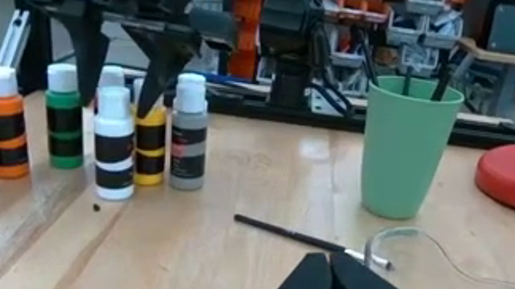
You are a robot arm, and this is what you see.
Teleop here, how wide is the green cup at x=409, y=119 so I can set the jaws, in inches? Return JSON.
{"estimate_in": 2.9}
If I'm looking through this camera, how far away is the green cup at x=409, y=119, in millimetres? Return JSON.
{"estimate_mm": 450}
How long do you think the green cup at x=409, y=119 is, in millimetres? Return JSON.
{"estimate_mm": 137}
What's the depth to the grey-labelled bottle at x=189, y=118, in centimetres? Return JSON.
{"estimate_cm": 48.0}
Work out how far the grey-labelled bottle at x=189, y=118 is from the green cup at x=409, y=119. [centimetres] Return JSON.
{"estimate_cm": 19.8}
